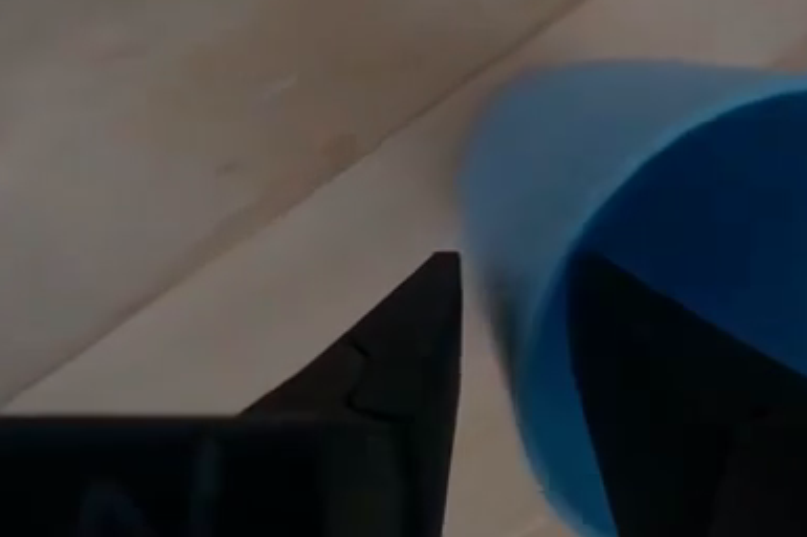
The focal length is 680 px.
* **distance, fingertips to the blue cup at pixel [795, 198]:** 6.1 centimetres
